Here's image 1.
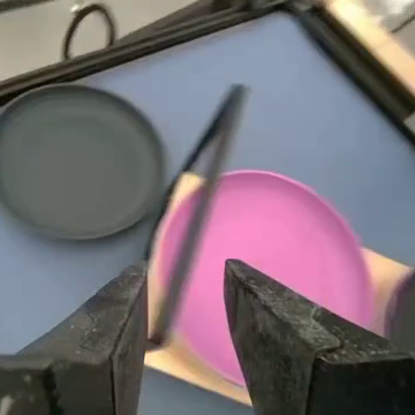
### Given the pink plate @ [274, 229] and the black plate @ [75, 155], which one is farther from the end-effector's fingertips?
The black plate

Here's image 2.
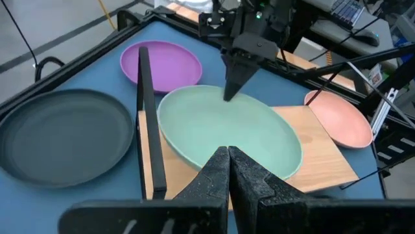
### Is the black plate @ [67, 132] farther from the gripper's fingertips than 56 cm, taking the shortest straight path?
No

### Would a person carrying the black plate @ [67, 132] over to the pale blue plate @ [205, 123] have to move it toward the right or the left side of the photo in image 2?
Right

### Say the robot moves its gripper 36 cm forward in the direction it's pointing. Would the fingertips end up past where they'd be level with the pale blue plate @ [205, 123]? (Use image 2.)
Yes

